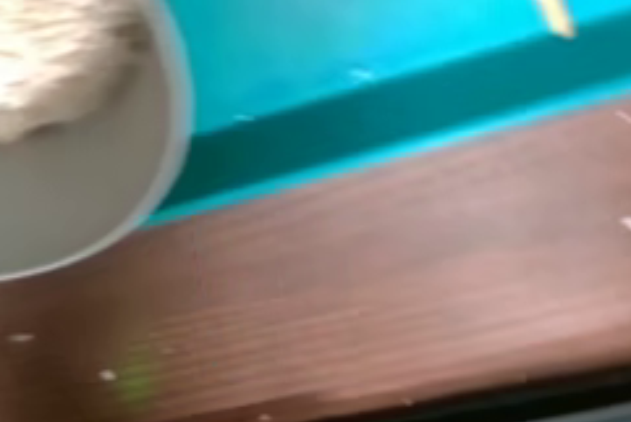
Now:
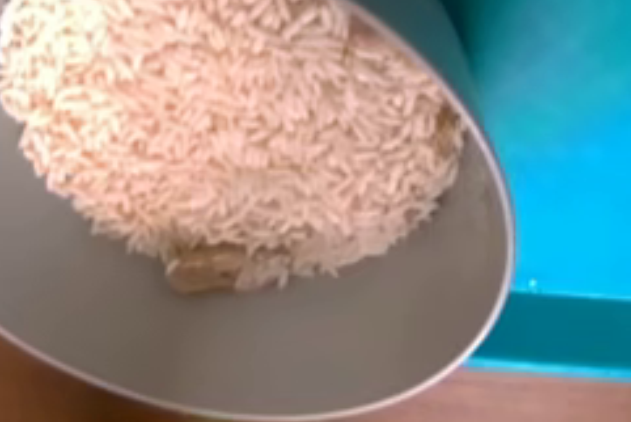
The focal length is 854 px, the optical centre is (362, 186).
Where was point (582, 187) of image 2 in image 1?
[220, 1]
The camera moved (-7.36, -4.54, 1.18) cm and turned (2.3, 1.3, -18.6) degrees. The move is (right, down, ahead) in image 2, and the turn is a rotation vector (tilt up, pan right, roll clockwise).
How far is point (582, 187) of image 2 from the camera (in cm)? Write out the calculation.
Same point in image 1: (220, 1)
Lens distortion: small
Without the rotation = (220, 1) rotated by (-2.3, -1.3, 18.6) degrees = (262, -3)
Shift in x = 262 - 582 = -320 px
Pixels from centre = 262 - 362 = -100 px
Depth = (focal length * move right - pixels from centre * move ahead) / shift = (854 * (-7.36) - (-100) * 1.18) / (-320) = (-6285.44 - (-118)) / (-320) = -6167.44 / (-320) = 19.3 cm
